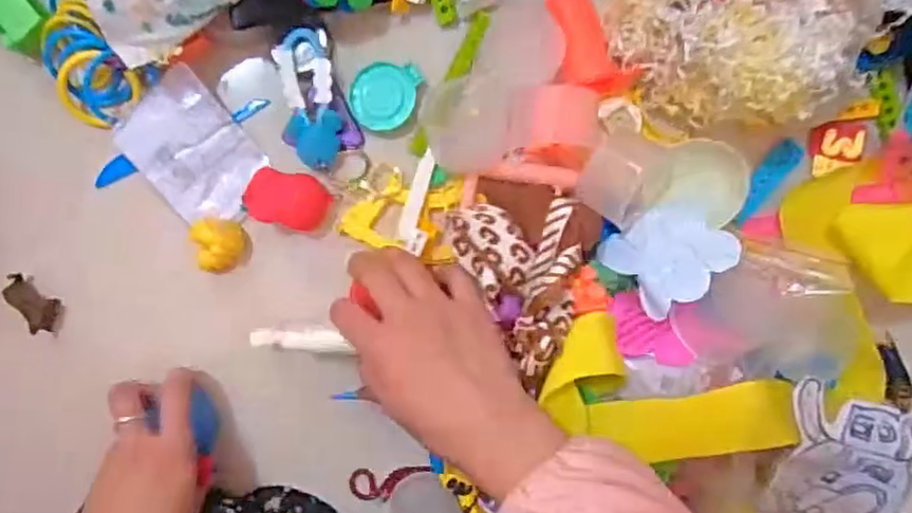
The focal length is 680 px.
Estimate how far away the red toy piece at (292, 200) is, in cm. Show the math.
Opposite edges: (245, 189), (331, 210)
Real span: about 5.7 cm
Span in pixels = sqrt((331 - 245)^2 + (210 - 189)^2) = 89 px
Distance = focal length * real span / span in pixels = 680 * 5.7 / 89 = 43.6 cm
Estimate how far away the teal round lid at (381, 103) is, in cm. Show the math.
Opposite edges: (346, 95), (421, 94)
Real span: about 4.8 cm
Span in pixels = sqrt((421 - 346)^2 + (95 - 94)^2) = 75 px
Distance = focal length * real span / span in pixels = 680 * 4.8 / 75 = 43.5 cm
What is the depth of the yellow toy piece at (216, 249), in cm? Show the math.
Opposite edges: (190, 240), (250, 240)
Real span: about 3.9 cm
Span in pixels = 250 - 190 = 60 px
Distance = focal length * real span / span in pixels = 680 * 3.9 / 60 = 44.2 cm
